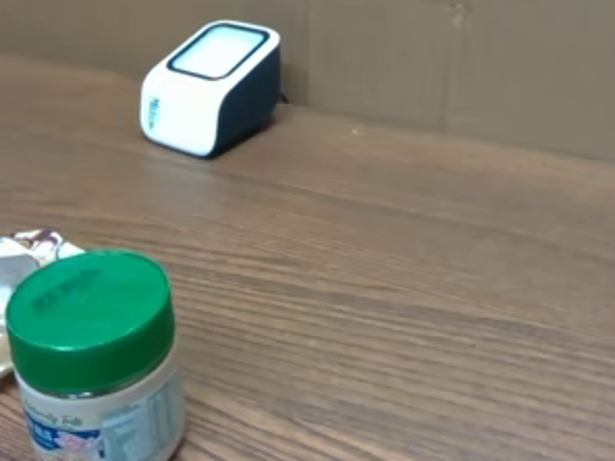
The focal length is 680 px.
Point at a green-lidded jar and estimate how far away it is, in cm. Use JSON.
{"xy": [90, 320], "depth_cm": 26.5}
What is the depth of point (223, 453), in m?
0.308
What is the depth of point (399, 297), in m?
0.415
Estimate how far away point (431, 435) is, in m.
0.321
